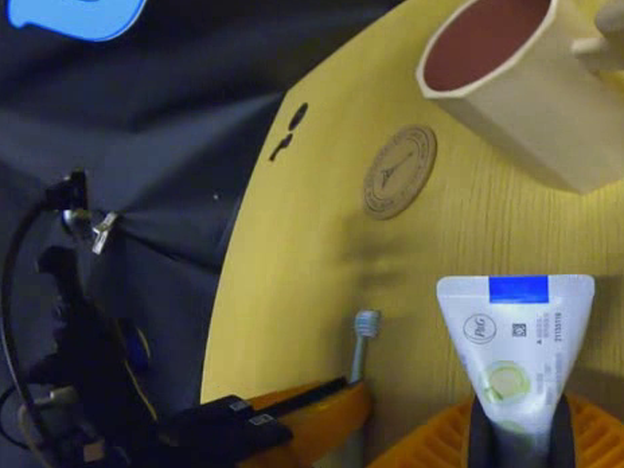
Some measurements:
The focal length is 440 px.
The cup at pixel column 534, row 93 to point column 522, row 392, how far (m)?
Answer: Looks like 0.125 meters.
How far does the camera sit from the cup at pixel column 534, row 93 (m)?
Answer: The depth is 0.142 meters.
please estimate depth for the white toothpaste tube at pixel column 515, row 344
Measure in m.
Answer: Maybe 0.115 meters.
